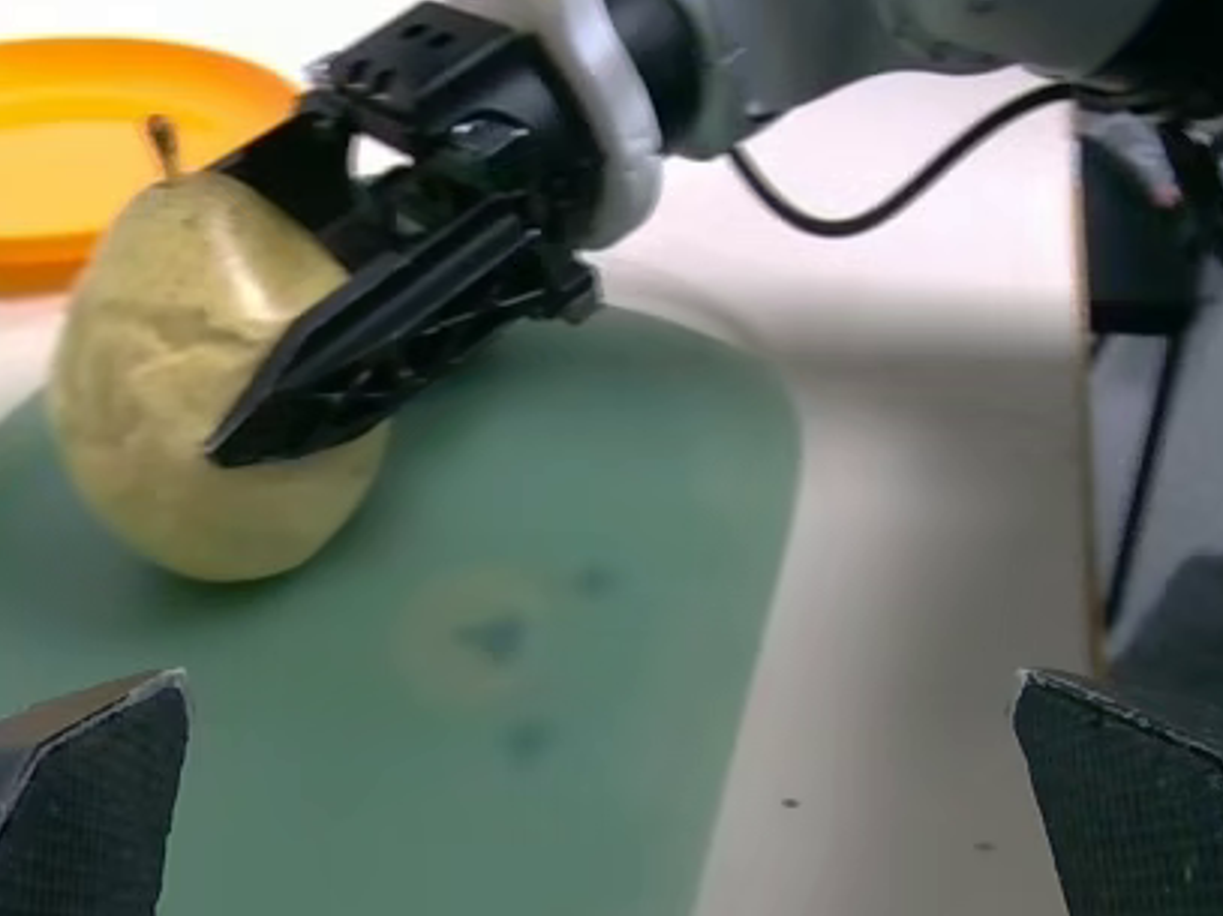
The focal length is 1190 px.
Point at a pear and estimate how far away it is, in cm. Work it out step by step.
Position in the image: (208, 382)
Endpoints: (108, 527), (324, 250)
Size in the image = sqrt((324 - 108)**2 + (527 - 250)**2) = 351 px
Actual size ~ 7.3 cm
Depth = focal length * actual size / size in the image = 1190 * 7.3 / 351 = 24.7 cm
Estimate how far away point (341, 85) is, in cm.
25.5
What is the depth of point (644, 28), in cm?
26.0
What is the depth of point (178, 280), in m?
0.226
